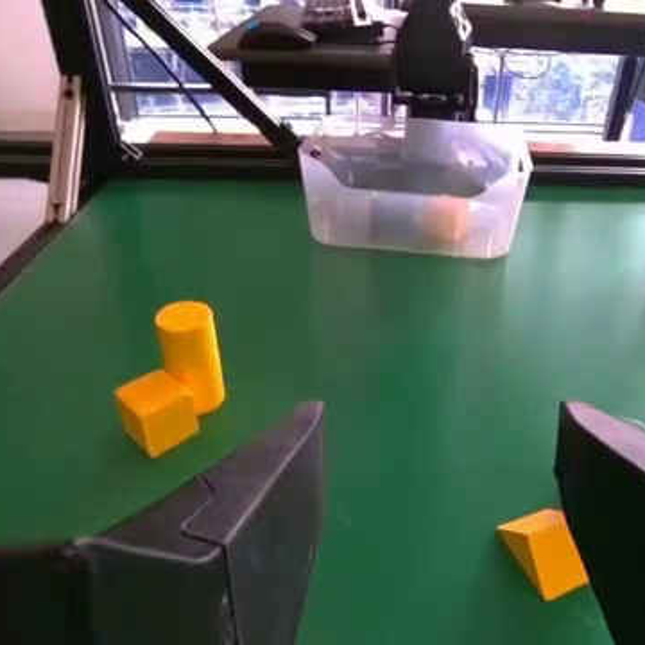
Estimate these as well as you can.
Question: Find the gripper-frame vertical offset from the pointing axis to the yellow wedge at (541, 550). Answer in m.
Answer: 0.125 m down.

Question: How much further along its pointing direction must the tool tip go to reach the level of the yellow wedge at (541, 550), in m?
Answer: 0.109 m forward.

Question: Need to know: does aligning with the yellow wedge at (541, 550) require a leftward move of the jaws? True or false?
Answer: false

